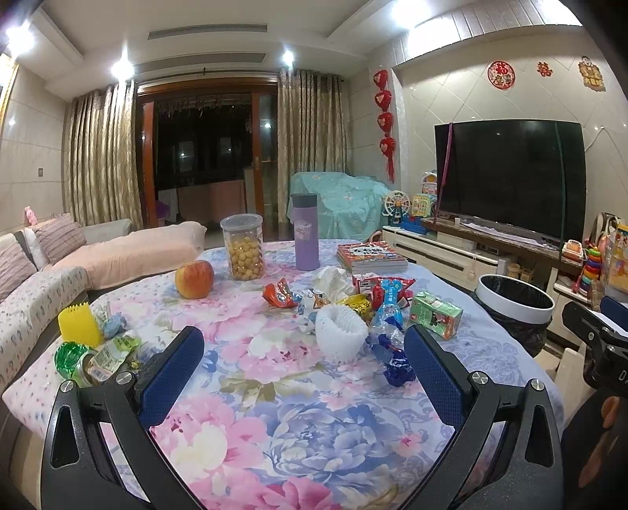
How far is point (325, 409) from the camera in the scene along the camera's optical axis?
22.2cm

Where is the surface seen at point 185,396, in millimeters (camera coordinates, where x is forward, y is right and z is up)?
(231, -140, -166)

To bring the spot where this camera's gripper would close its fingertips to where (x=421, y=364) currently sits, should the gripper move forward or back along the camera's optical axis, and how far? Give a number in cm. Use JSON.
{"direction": "back", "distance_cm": 4.5}

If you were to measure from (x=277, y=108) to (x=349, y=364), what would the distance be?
290.3cm

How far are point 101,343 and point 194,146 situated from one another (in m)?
3.622

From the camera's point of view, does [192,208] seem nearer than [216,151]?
No

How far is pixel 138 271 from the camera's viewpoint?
1407mm

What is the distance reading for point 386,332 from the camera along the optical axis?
0.918ft

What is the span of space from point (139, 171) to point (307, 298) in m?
2.927

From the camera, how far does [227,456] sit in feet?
0.531

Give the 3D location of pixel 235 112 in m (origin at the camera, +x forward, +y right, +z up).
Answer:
(3.101, -1.011, 2.202)

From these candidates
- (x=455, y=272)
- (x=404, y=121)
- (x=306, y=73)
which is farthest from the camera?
(x=306, y=73)

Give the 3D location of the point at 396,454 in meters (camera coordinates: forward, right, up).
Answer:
(0.156, 0.087, -0.182)

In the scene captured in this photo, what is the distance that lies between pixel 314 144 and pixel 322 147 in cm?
11.0

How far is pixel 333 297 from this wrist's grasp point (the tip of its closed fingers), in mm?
291

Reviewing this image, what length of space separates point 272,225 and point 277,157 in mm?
847

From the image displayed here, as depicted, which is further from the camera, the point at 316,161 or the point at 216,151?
the point at 216,151

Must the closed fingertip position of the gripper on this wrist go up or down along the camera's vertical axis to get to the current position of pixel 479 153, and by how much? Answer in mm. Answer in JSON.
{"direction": "up", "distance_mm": 742}

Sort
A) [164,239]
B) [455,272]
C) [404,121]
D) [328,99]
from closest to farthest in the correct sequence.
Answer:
1. [455,272]
2. [164,239]
3. [404,121]
4. [328,99]

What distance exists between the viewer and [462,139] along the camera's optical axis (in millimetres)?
1293

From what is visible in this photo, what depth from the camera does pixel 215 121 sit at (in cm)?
307.4

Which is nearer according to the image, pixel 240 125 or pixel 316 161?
pixel 316 161

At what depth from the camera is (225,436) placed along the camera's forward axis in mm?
184

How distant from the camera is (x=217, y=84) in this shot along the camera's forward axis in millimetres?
2206

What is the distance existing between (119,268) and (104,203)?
50.87 inches

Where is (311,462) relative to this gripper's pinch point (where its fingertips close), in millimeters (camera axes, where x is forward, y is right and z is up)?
(29, 9, -148)

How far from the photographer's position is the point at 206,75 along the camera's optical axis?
2098 mm
